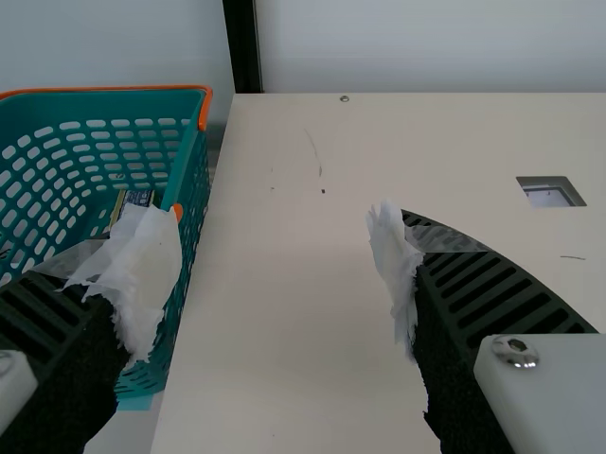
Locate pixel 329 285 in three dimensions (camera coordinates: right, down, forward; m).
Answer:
(0.024, 0.059, 0.342)

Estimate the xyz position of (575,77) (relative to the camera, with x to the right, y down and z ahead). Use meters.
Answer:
(0.438, -0.232, 0.588)

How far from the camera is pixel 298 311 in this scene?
325 mm

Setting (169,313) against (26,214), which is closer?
(169,313)

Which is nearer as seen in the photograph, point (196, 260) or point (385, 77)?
point (196, 260)

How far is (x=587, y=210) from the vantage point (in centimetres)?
40.5

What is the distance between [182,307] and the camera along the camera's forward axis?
333mm

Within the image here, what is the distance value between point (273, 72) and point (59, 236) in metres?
0.401

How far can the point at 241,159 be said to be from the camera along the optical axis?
458 millimetres

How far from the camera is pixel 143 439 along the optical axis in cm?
31.1

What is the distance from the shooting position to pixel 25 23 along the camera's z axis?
1.726ft

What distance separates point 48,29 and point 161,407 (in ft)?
1.827

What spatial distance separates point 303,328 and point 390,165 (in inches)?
9.22

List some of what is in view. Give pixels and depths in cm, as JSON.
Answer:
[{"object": "basket", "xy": [193, 193], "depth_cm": 36.1}]

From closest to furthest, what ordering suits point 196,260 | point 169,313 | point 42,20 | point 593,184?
1. point 169,313
2. point 196,260
3. point 593,184
4. point 42,20

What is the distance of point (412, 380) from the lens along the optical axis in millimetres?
286

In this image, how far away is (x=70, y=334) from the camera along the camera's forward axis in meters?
0.078

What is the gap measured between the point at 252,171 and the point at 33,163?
291 mm
